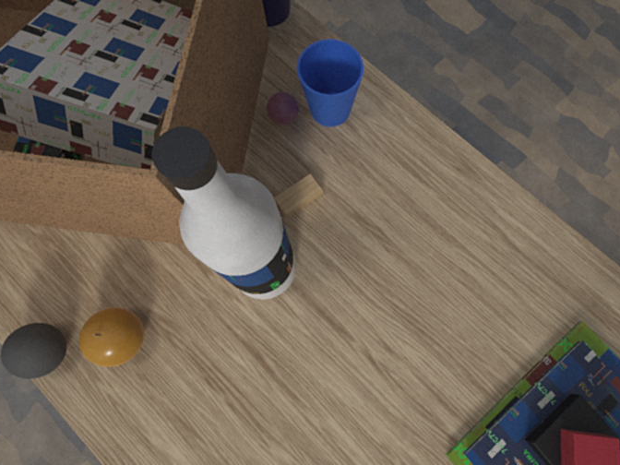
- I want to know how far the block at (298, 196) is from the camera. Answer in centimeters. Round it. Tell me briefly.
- 54 centimeters, roughly.
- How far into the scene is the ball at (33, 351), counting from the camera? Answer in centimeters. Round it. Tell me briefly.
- Somewhere near 46 centimeters.
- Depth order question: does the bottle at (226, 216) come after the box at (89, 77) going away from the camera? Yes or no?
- No.
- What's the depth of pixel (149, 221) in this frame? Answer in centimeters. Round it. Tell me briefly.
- About 46 centimeters from the camera.
